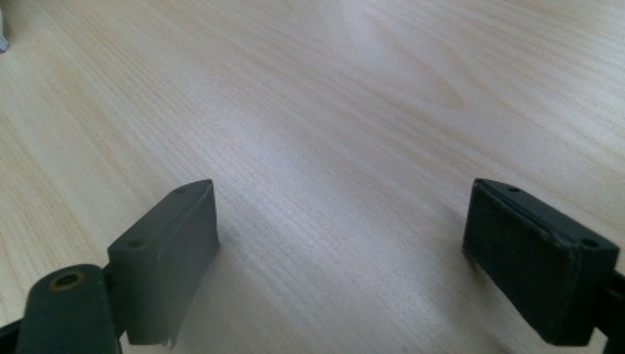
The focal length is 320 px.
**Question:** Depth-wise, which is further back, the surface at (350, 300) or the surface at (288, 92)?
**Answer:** The farther one is the surface at (288, 92).

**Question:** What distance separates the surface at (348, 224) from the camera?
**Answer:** Roughly 4.2 inches.

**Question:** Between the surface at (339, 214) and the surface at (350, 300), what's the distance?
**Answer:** Somewhere around 1.1 inches.

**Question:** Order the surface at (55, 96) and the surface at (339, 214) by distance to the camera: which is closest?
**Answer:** The surface at (339, 214), I think.

